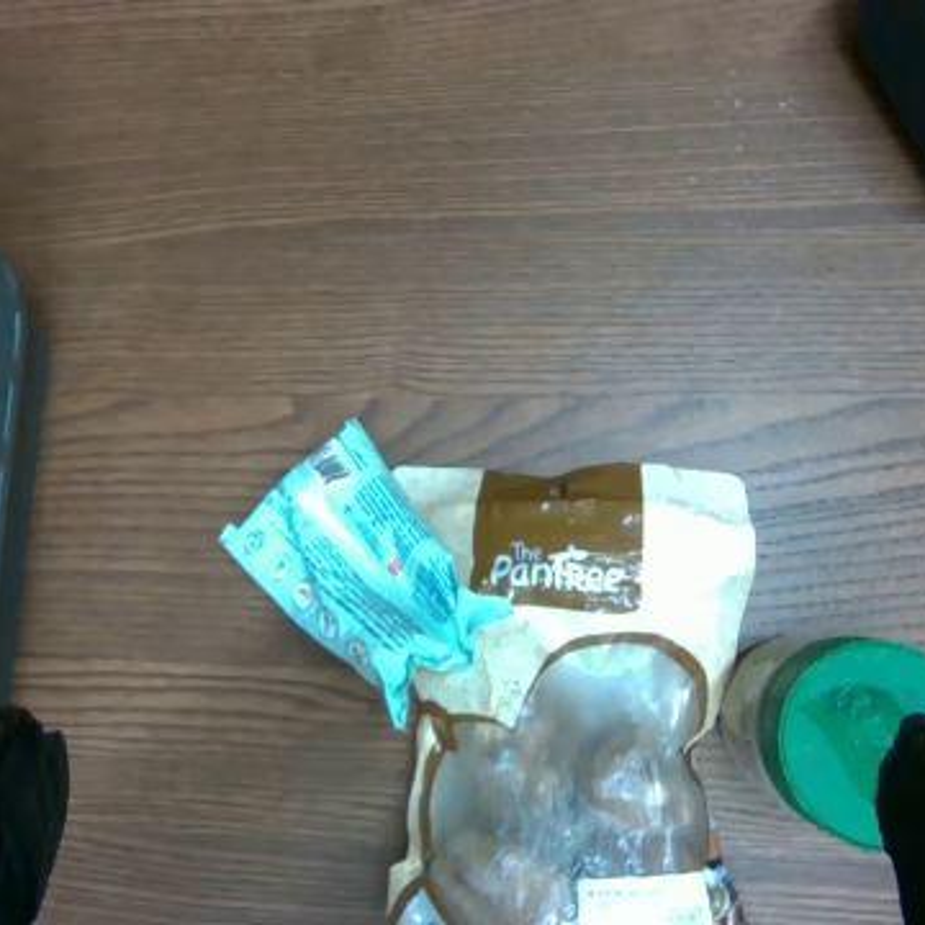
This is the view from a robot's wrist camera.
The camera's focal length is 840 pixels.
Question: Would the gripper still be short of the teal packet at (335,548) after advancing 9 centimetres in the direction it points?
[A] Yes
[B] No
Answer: A

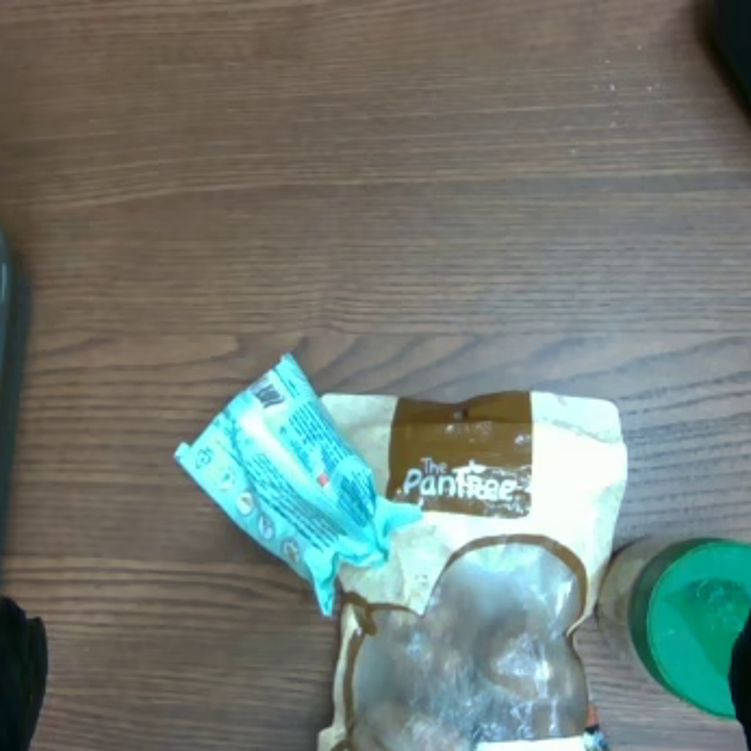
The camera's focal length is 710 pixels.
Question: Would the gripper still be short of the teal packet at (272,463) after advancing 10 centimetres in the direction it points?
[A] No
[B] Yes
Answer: B

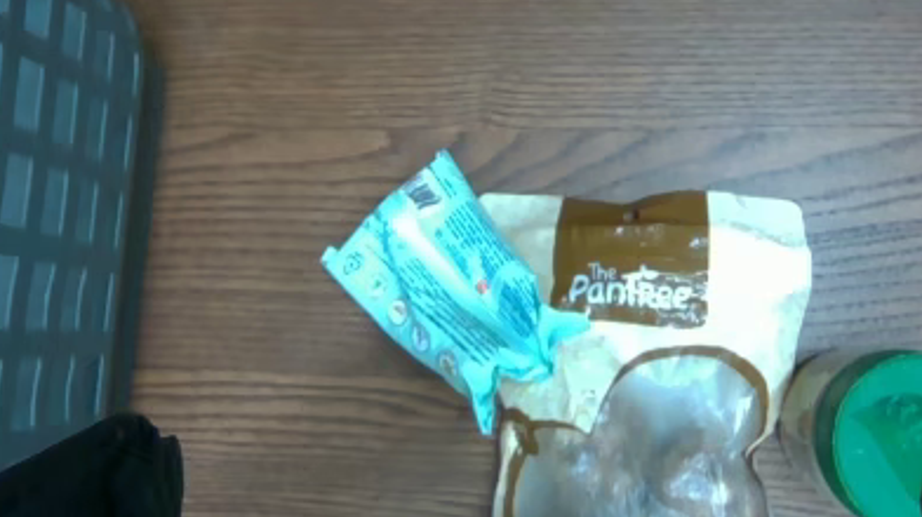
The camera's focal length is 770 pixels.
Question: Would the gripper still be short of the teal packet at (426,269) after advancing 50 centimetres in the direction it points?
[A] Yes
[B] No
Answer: B

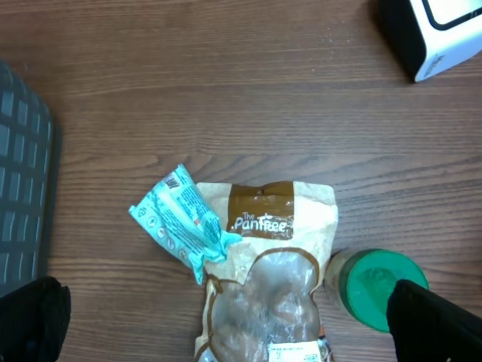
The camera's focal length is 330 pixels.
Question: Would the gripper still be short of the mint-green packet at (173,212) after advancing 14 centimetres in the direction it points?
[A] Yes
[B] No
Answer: A

